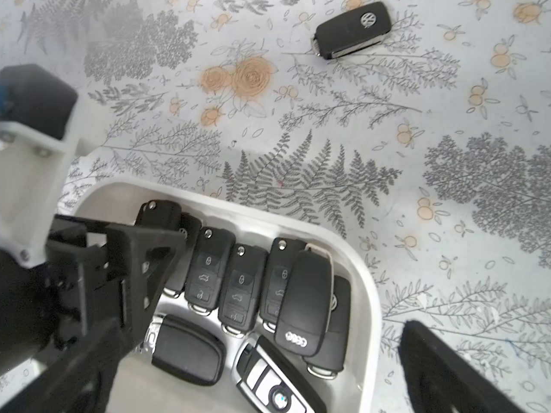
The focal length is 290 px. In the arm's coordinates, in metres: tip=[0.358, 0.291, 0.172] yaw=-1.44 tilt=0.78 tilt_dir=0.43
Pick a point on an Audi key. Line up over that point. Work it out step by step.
Audi key: pixel (301, 306)
Spot straight below the gripper: (306, 296)
Error right in the picture: about -0.003 m
Error up in the picture: about -0.008 m
Picture right, in the arm's axes = (cos(yaw), sin(yaw)) = (cos(-1.44), sin(-1.44)) = (0.130, -0.991)
Picture up, in the arm's axes = (-sin(yaw), cos(yaw)) = (0.991, 0.130)
Move = error right * picture right + error up * picture up = -0.003 * (0.130, -0.991) + (-0.008) * (0.991, 0.130) = (-0.008, 0.002) m
Target = tip + move = (0.358, 0.291) + (-0.008, 0.002) = (0.350, 0.293) m
Length of the move = sqrt((-0.008)^2 + 0.002^2) = 0.008 m
Lined up before moving (within 0.02 m)? 0.008 < 0.02, so yes
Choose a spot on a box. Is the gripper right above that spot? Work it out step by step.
Box: pixel (372, 316)
Spot straight below the gripper: (306, 296)
Error right in the picture: about 0.042 m
Error up in the picture: about -0.006 m
Picture right, in the arm's axes = (cos(yaw), sin(yaw)) = (cos(-1.44), sin(-1.44)) = (0.130, -0.991)
Picture up, in the arm's axes = (-sin(yaw), cos(yaw)) = (0.991, 0.130)
Move = error right * picture right + error up * picture up = 0.042 * (0.130, -0.991) + (-0.006) * (0.991, 0.130) = (0.000, -0.042) m
Target = tip + move = (0.358, 0.291) + (0.000, -0.042) = (0.358, 0.249) m
Length of the move = sqrt(0.000^2 + (-0.042)^2) = 0.042 m
Lined up (within 0.02 m)? 0.042 >= 0.02, so no
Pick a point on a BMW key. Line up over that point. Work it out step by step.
BMW key: pixel (277, 393)
Spot straight below the gripper: (306, 296)
Error right in the picture: about -0.026 m
Error up in the picture: about -0.067 m
Picture right, in the arm's axes = (cos(yaw), sin(yaw)) = (cos(-1.44), sin(-1.44)) = (0.130, -0.991)
Picture up, in the arm's axes = (-sin(yaw), cos(yaw)) = (0.991, 0.130)
Move = error right * picture right + error up * picture up = -0.026 * (0.130, -0.991) + (-0.067) * (0.991, 0.130) = (-0.070, 0.017) m
Target = tip + move = (0.358, 0.291) + (-0.070, 0.017) = (0.288, 0.308) m
Length of the move = sqrt((-0.070)^2 + 0.017^2) = 0.072 m
Lined up before moving (within 0.02 m)? 0.072 >= 0.02, so no
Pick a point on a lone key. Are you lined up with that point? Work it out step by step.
Lone key: pixel (351, 29)
Spot straight below the gripper: (306, 296)
Error right in the picture: about 0.046 m
Error up in the picture: about 0.209 m
Picture right, in the arm's axes = (cos(yaw), sin(yaw)) = (cos(-1.44), sin(-1.44)) = (0.130, -0.991)
Picture up, in the arm's axes = (-sin(yaw), cos(yaw)) = (0.991, 0.130)
Move = error right * picture right + error up * picture up = 0.046 * (0.130, -0.991) + 0.209 * (0.991, 0.130) = (0.213, -0.018) m
Target = tip + move = (0.358, 0.291) + (0.213, -0.018) = (0.571, 0.273) m
Length of the move = sqrt(0.213^2 + (-0.018)^2) = 0.214 m
Lined up (within 0.02 m)? 0.214 >= 0.02, so no
